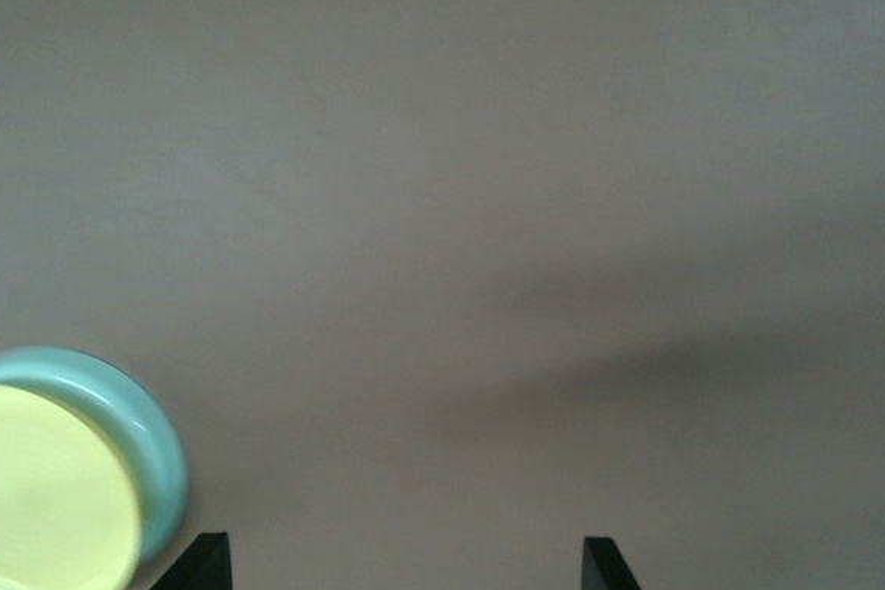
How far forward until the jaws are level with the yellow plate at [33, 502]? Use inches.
8.8 in
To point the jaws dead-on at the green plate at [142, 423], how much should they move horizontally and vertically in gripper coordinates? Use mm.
left by 200 mm, down by 30 mm
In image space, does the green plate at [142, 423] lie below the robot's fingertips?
no
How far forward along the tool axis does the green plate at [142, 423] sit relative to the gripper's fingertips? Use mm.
244 mm
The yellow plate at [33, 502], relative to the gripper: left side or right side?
left
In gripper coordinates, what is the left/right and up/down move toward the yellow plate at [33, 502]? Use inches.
left by 10.5 in, down by 3.1 in
